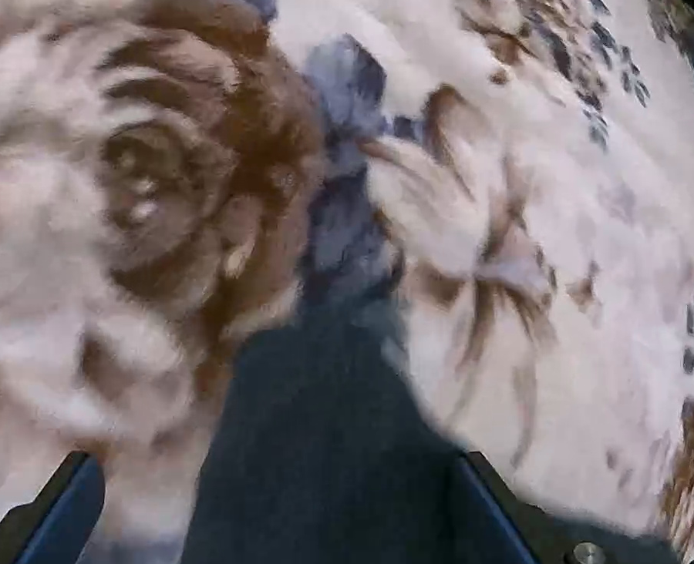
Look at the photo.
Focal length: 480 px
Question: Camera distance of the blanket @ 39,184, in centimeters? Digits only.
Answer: 11.6

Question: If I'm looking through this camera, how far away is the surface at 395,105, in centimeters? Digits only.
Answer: 17.6

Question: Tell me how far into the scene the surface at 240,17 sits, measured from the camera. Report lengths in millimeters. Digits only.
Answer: 152

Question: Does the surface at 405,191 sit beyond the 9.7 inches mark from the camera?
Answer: No

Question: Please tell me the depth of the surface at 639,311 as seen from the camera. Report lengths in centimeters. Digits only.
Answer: 24.2

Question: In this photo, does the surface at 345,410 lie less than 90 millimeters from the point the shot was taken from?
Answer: No

